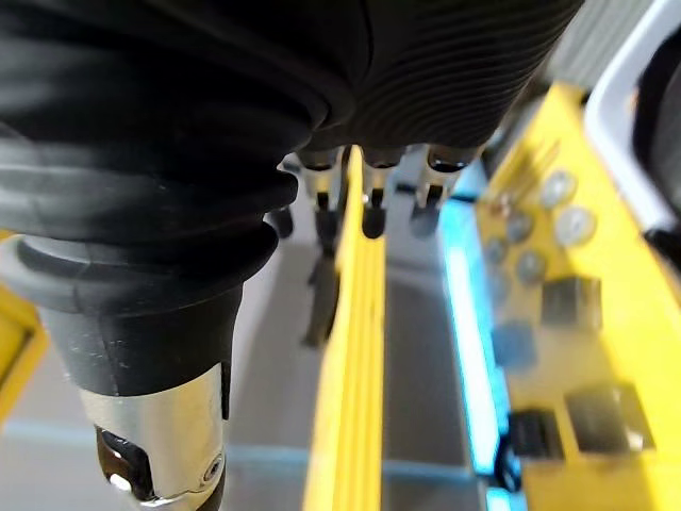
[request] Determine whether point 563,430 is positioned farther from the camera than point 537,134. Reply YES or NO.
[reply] NO.
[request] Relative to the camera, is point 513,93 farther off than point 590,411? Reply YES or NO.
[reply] NO.
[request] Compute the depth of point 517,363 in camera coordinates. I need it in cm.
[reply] It's 76.6 cm away.
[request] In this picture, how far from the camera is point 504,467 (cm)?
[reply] Roughly 76.2 cm from the viewpoint.
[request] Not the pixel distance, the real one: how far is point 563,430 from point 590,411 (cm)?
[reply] That's roughly 7.5 cm.
